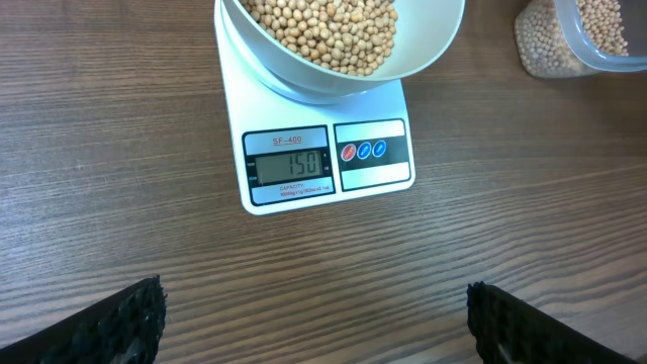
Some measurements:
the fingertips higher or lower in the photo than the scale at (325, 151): Lower
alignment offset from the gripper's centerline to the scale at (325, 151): 0.1 cm to the right / 2.1 cm down
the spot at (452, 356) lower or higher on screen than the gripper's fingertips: Lower
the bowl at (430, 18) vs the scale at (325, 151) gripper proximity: The scale
